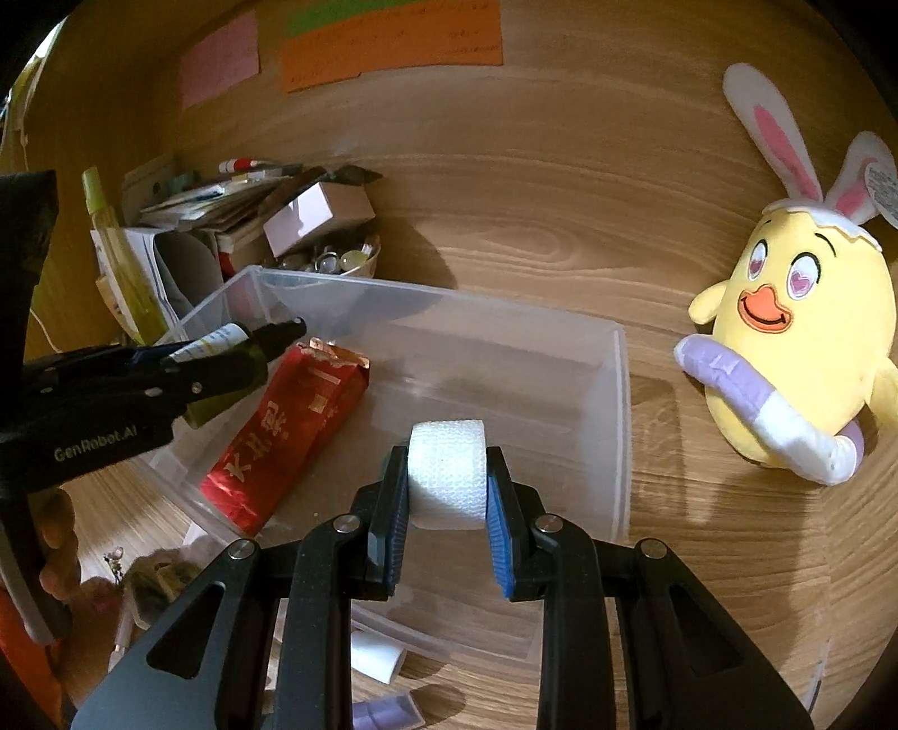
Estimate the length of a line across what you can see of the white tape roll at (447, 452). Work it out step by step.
Physical size ≈ 3.7 cm
Opposite edges: (446, 421), (448, 529)
Size in pixels = √((448 - 446)² + (529 - 421)²) = 108 px
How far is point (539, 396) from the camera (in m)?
0.211
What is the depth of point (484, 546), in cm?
15.8
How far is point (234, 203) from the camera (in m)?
0.216
